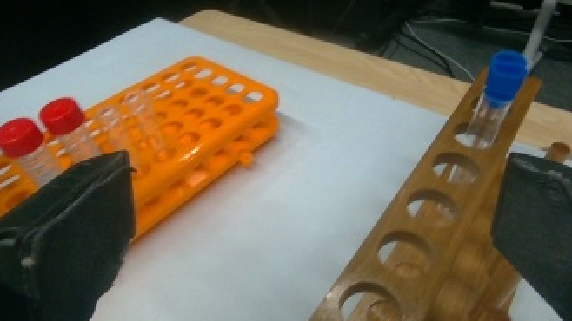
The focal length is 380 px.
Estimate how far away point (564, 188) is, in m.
0.068
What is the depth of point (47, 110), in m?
0.201
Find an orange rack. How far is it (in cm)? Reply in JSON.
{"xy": [214, 106], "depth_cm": 31.4}
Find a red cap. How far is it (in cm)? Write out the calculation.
Position in the image: (18, 136)
Opposite edges: (7, 123), (28, 151)
Apparent span = sqrt((28 - 7)**2 + (151 - 123)**2) = 35 px
True span ~ 1.8 cm
Distance = focal length * true span / apparent span = 380 * 1.8 / 35 = 19.5 cm
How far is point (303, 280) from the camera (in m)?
0.245
